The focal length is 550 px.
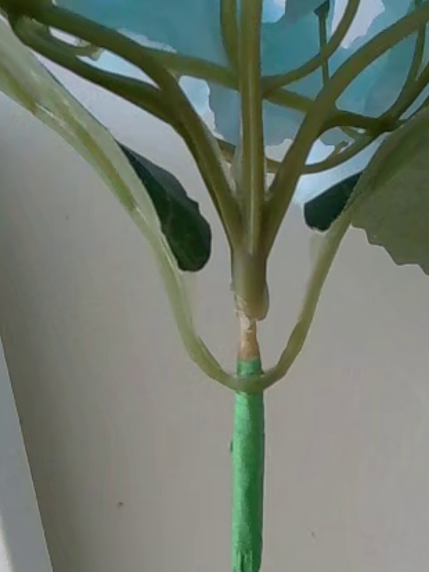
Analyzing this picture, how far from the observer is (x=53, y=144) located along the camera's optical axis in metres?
0.191

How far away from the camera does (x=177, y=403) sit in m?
0.206

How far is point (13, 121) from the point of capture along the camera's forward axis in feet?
0.626

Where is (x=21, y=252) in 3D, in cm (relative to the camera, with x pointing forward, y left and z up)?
(19.7, 6.7, 1.1)

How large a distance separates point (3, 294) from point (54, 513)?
8.9cm

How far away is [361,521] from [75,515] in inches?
4.63

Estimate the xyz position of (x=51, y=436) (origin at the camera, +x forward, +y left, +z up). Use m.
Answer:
(0.207, 0.062, -0.058)

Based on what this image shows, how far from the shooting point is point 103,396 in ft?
0.673

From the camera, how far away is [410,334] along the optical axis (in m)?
0.203

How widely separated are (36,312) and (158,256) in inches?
2.03

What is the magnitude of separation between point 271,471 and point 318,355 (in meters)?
0.051

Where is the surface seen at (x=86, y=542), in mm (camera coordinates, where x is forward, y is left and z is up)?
(214, 52, -105)

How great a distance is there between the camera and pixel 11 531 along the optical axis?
0.572 feet

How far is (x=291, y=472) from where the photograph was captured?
8.30 inches

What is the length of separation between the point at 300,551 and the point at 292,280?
0.116 metres

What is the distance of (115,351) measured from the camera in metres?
0.203

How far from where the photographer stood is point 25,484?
0.593ft

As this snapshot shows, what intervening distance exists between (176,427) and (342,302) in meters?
0.079
